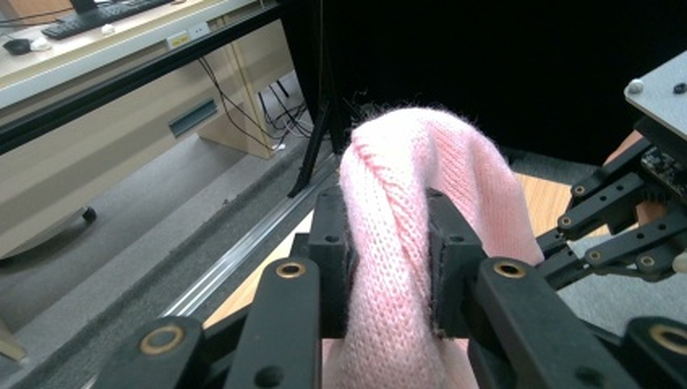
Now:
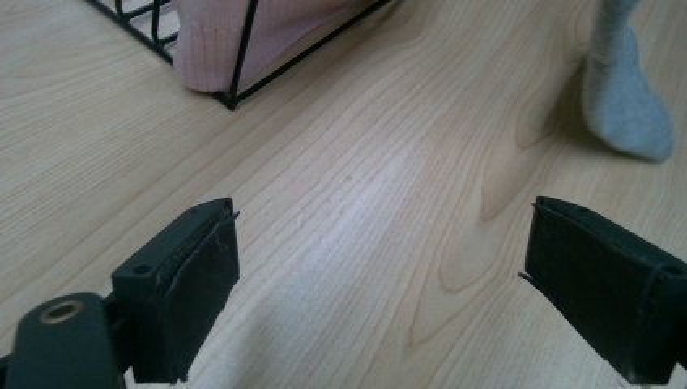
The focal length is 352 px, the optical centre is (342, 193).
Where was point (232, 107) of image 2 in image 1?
out of view
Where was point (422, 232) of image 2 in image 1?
out of view
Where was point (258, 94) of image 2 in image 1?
out of view
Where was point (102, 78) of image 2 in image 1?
out of view
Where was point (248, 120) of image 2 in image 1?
out of view
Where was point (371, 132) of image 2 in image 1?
out of view
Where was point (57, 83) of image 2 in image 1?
out of view
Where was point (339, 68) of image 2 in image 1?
out of view
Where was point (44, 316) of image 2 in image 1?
on the gripper
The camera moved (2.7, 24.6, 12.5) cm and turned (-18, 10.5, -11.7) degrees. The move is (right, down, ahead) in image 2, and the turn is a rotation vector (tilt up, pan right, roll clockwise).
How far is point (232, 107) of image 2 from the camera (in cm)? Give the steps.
In image 1: out of view, so can't triangulate
Depth ≈ 18.4 cm
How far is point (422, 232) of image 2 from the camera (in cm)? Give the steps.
In image 1: out of view, so can't triangulate
Depth ≈ 16.2 cm
